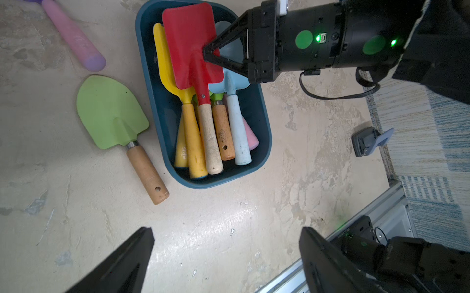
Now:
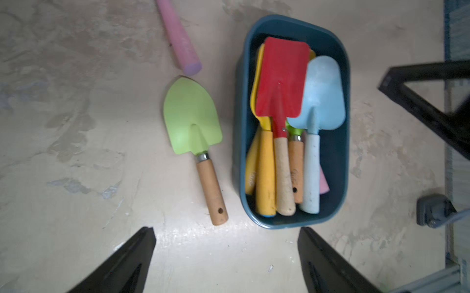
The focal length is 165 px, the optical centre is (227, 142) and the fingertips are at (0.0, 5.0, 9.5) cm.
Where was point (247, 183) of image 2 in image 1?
[181, 157]
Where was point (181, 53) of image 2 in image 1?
[77, 50]
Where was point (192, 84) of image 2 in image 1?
[105, 80]
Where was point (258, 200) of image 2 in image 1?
[190, 167]
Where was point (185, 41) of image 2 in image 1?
[80, 38]
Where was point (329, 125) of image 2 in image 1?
[243, 84]
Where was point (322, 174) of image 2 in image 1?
[249, 128]
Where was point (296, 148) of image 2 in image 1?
[219, 111]
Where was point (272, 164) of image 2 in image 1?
[196, 132]
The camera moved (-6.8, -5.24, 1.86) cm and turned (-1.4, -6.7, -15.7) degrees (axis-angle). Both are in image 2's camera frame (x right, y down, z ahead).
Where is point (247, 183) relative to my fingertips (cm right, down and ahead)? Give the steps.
In image 1: (181, 157)
Lens distortion: small
Without the rotation = (181, 157) rotated by (1.4, 6.7, 15.7) degrees = (199, 143)
Disparity in x = 199 - 247 = -48 px
Pixels from centre = 199 - 227 = -28 px
Depth = (focal length * move right - pixels from centre * move ahead) / disparity = (165 * (-6.8) - (-28) * 1.86) / (-48) = (-1122 - (-52.08)) / (-48) = -1069.92 / (-48) = 22.3 cm
Right of the camera ≈ 2.8 cm
Down from the camera ≈ 5.3 cm
Offset = (right, down, depth) - fingertips = (2.8, 5.3, 22.3) - (0.0, 5.0, 9.5) = (2.8, 0.3, 12.8) cm
Would the fingertips close on that exact spot? no
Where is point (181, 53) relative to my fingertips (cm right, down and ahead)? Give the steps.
In image 1: (77, 50)
Lens distortion: small
Without the rotation = (77, 50) rotated by (1.4, 6.7, 15.7) degrees = (135, 20)
Disparity in x = 135 - 181 = -46 px
Pixels from centre = 135 - 227 = -92 px
Depth = (focal length * move right - pixels from centre * move ahead) / disparity = (165 * (-6.8) - (-92) * 1.86) / (-46) = (-1122 - (-171.12)) / (-46) = -950.88 / (-46) = 20.7 cm
Right of the camera ≈ -5.7 cm
Down from the camera ≈ -10.6 cm
Offset = (right, down, depth) - fingertips = (-5.7, -10.6, 20.7) - (0.0, 5.0, 9.5) = (-5.7, -15.6, 11.2) cm
Would the fingertips close on that exact spot? no
